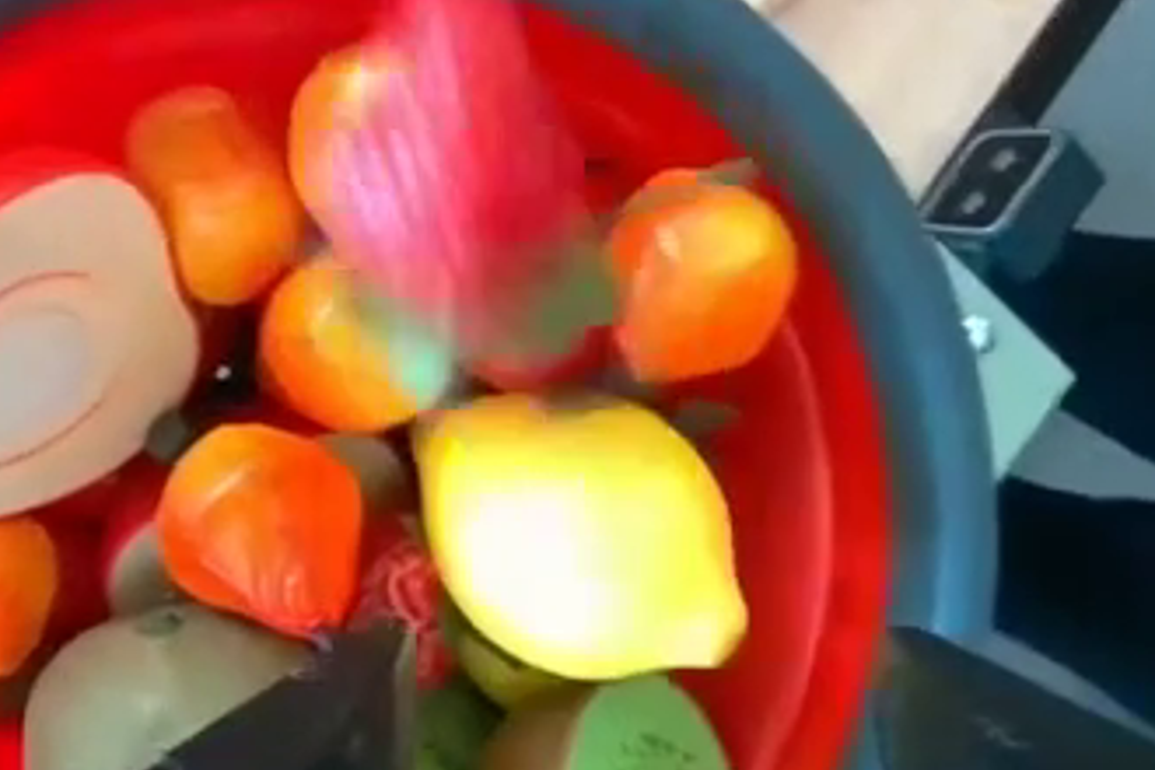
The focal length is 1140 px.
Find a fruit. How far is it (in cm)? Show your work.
Pixel: (565, 533)
Edges: (433, 556), (728, 514)
Apparent span = sqrt((728 - 433)**2 + (556 - 514)**2) = 298 px
Actual span ~ 4.6 cm
Depth = focal length * actual span / apparent span = 1140 * 4.6 / 298 = 17.6 cm
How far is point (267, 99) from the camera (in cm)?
16.9
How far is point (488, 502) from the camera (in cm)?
17.0
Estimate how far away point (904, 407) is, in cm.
18.2
